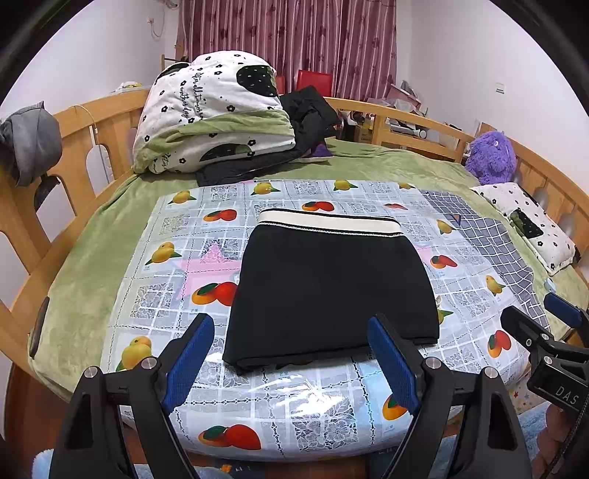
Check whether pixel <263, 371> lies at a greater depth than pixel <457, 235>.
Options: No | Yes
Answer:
No
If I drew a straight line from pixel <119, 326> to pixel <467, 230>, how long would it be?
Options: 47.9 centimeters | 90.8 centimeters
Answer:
90.8 centimeters
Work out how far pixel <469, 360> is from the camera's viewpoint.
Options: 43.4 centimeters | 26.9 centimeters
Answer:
26.9 centimeters
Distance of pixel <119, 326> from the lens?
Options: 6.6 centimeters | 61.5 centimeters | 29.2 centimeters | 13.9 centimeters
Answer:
29.2 centimeters
